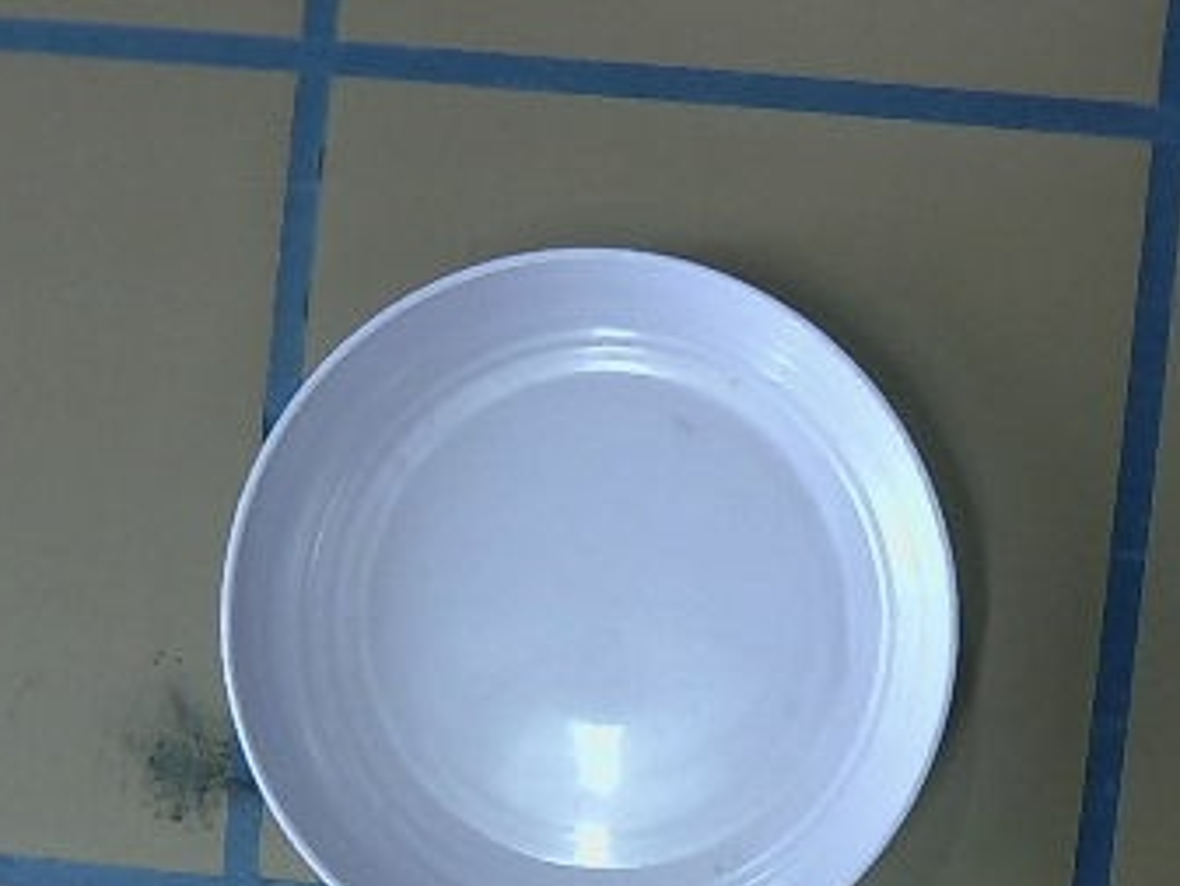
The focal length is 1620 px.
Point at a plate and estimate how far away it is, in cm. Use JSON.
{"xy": [593, 565], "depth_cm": 45.5}
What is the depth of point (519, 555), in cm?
45.6
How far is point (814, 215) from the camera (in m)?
0.451
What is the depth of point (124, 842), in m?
0.471
